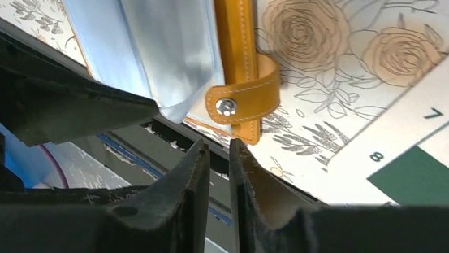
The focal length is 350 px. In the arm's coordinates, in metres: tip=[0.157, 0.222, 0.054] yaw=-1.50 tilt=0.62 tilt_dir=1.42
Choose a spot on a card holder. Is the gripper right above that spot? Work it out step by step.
Card holder: at (235, 99)
Spot straight below the gripper: (248, 112)
Gap right in the picture ≈ -0.006 m
Gap up in the picture ≈ 0.006 m
Picture right, in the arm's axes = (cos(yaw), sin(yaw)) = (cos(-1.50), sin(-1.50)) = (0.071, -0.997)
Picture up, in the arm's axes = (-sin(yaw), cos(yaw)) = (0.997, 0.071)
Move = gap right · picture right + gap up · picture up = -0.006 · (0.071, -0.997) + 0.006 · (0.997, 0.071) = (0.006, 0.006) m
New position = tip + move = (0.157, 0.222) + (0.006, 0.006) = (0.163, 0.228) m
Length of the move = √(0.006² + 0.006²) = 0.008 m
Lined up (within 0.02 m)? 0.008 < 0.02, so yes
